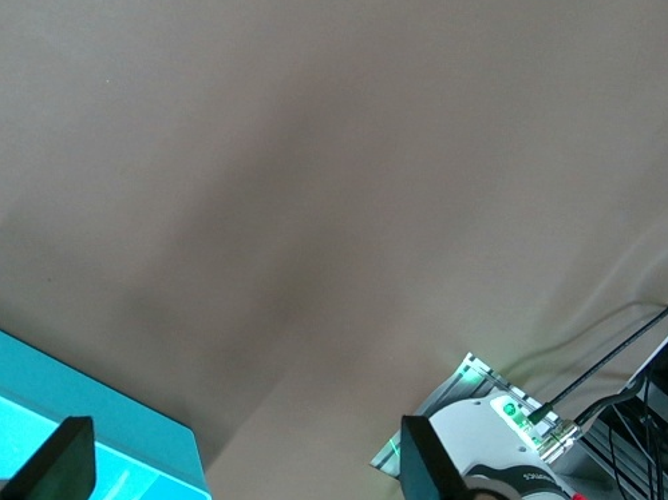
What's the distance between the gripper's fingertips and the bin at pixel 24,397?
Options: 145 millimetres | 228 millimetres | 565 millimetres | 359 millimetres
359 millimetres
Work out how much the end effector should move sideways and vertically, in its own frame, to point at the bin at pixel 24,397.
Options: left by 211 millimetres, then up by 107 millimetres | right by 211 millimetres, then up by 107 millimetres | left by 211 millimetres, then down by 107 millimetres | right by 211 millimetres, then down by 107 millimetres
left by 211 millimetres, then down by 107 millimetres
